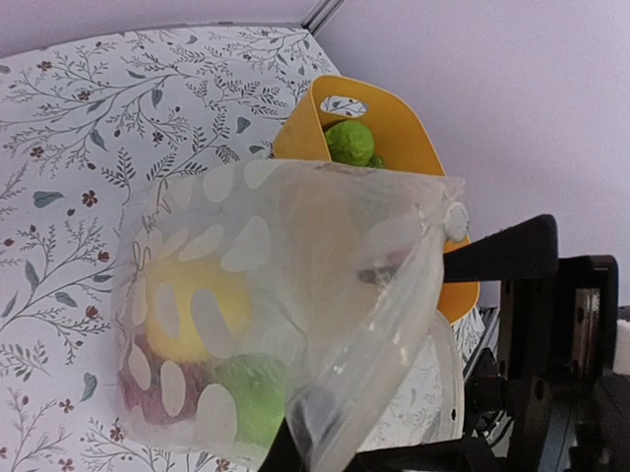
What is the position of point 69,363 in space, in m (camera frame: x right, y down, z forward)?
(-0.207, 0.112, 0.220)

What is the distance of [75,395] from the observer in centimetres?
21.2

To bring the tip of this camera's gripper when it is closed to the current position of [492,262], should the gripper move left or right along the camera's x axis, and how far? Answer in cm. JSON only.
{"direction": "right", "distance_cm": 6.3}

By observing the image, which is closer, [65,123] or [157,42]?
[65,123]

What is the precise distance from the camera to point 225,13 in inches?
18.82

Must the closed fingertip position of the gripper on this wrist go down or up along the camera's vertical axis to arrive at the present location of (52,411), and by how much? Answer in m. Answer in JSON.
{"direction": "down", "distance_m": 0.099}

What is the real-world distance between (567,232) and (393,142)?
1.190 ft

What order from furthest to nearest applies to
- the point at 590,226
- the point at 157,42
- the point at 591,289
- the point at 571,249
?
the point at 571,249
the point at 590,226
the point at 157,42
the point at 591,289

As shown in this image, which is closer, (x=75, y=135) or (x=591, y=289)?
(x=591, y=289)

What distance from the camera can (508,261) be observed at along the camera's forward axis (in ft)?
0.334

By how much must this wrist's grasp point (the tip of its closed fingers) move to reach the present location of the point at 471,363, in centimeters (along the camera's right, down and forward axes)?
(28.5, 18.4, 43.2)

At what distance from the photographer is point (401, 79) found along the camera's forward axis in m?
0.578

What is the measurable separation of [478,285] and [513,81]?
0.342 metres

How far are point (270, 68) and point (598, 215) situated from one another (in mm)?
613

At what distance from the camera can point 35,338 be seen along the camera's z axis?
8.23 inches

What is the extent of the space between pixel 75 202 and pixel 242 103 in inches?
10.10

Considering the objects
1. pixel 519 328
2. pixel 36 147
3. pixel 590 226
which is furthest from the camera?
pixel 590 226

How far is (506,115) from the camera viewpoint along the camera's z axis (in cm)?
47.7

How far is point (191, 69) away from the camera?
0.401 meters

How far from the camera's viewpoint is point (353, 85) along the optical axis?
15.69 inches

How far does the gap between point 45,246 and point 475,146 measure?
24.96 inches

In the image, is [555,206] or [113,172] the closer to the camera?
[113,172]

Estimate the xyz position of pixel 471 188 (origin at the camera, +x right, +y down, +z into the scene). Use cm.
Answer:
(29.9, -8.2, 57.9)

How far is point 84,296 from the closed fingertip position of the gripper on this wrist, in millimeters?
254

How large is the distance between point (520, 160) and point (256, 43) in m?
0.490

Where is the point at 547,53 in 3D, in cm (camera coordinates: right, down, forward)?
(37.3, -28.2, 38.8)

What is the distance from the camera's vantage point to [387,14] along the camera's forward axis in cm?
53.4
